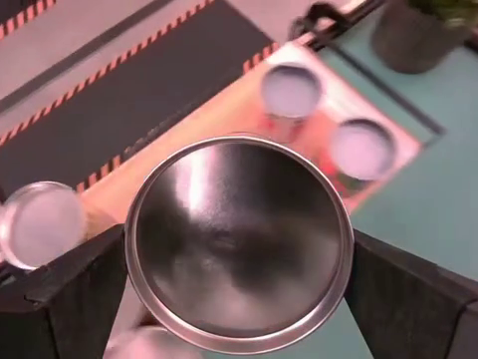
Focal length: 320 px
The can at (355, 161) sits 22.5 cm from the gripper's fingertips.
